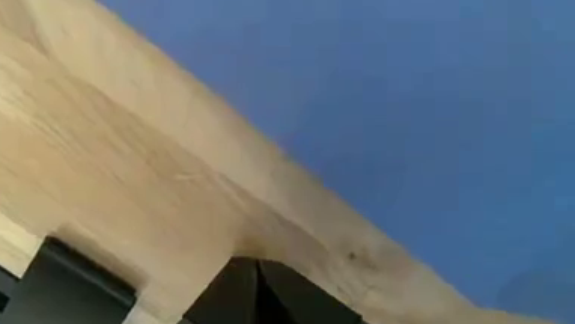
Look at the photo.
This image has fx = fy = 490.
[request] the camera and the spot at column 468, row 157 less than 0.04 meters apart? (yes/no)
[reply] no
[request] How much distance separates the camera from the spot at column 5, row 189?
[reply] approx. 0.090 meters
[request] From where this photo was taken, how far away is the spot at column 380, row 258?
[reply] approx. 0.092 meters
[request] Please determine how far apart the spot at column 551, row 86 and the spot at column 5, row 189 are.
[reply] approx. 0.098 meters
[request] If you stretched a string from the spot at column 32, row 282 straight to the spot at column 197, row 151, how long would it be?
[reply] approx. 0.046 meters
[request] Give me the depth of the spot at column 551, row 86.
[reply] approx. 0.082 meters
[request] How far does the spot at column 197, row 151 lie from the point of view of this shot?
[reply] approx. 0.086 meters
